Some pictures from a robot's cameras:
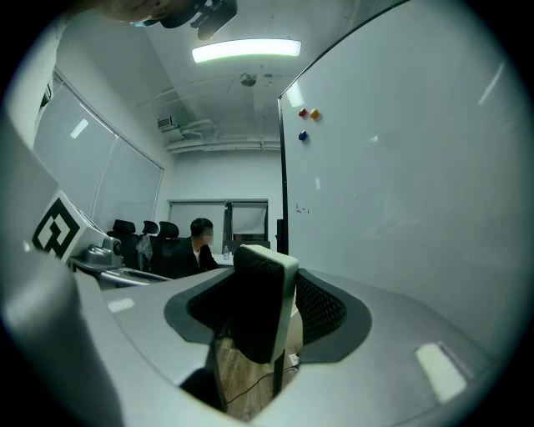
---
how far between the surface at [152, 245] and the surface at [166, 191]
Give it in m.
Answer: Approximately 1.48 meters.
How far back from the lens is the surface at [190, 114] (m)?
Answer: Approximately 1.92 meters.
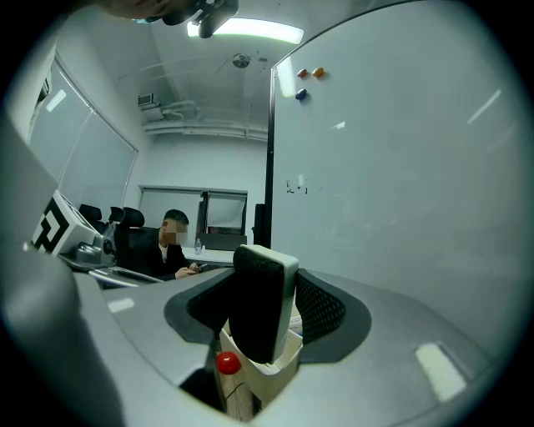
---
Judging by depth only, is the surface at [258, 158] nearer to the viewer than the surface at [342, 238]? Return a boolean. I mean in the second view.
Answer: False
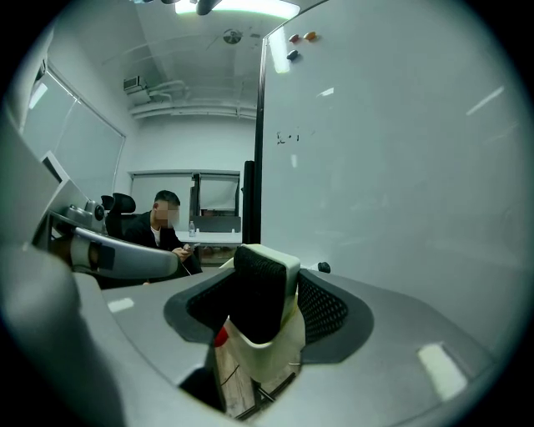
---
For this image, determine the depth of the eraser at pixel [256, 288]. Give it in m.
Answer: Approximately 0.09 meters.
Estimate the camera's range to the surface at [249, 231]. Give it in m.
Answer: Approximately 0.23 meters.
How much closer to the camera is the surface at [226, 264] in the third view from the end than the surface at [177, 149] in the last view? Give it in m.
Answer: 0.32 meters.
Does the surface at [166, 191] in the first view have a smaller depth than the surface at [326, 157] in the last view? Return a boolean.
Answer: False
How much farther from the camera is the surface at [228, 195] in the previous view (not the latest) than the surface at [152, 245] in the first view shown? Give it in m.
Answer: 0.98 meters.
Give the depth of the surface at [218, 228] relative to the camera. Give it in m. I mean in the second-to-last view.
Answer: Approximately 2.18 meters.
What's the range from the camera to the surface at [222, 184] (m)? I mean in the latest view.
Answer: Approximately 2.15 meters.
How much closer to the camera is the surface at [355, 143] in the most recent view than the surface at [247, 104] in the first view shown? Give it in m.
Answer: 1.77 meters.
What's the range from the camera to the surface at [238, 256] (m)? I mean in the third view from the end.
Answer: Approximately 0.11 meters.
